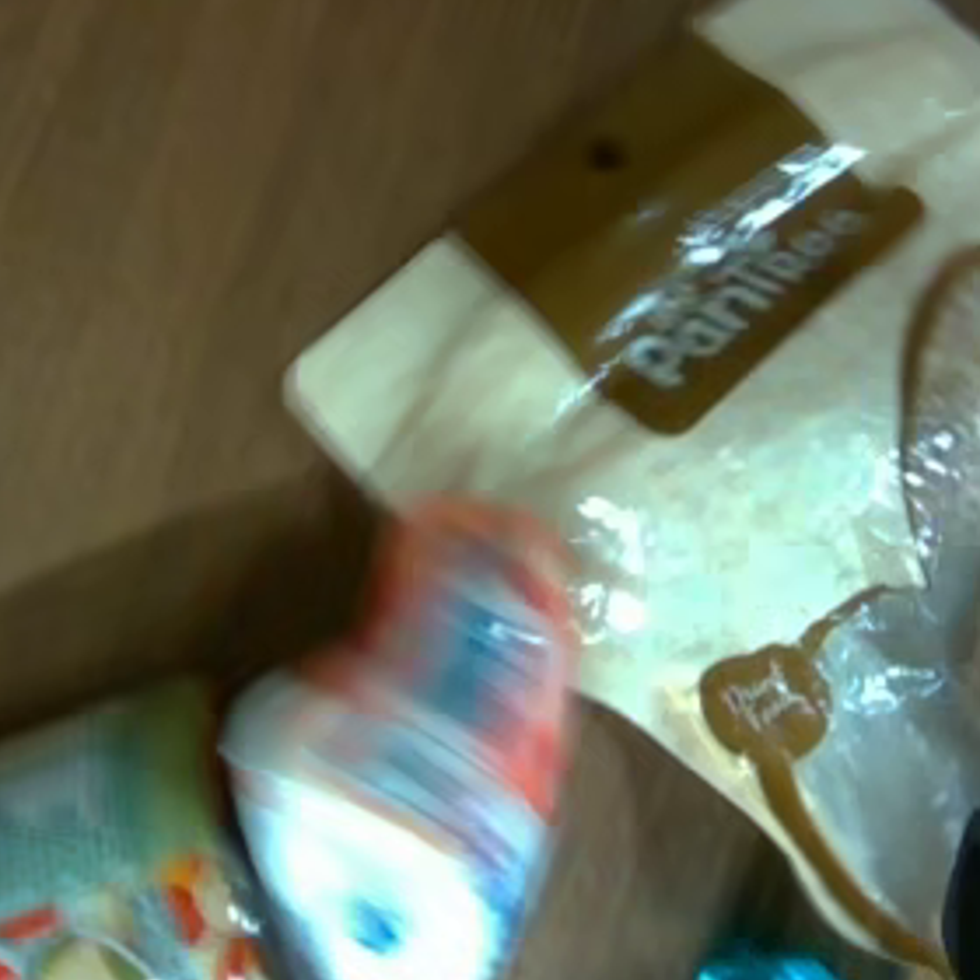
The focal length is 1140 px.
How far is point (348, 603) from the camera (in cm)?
22.8
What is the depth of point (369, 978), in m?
0.162
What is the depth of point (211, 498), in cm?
23.1
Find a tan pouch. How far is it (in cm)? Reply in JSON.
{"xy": [974, 523], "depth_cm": 20.0}
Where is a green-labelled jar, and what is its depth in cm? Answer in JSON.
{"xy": [47, 904], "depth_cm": 16.0}
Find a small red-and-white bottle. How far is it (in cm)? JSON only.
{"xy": [414, 733], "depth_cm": 16.3}
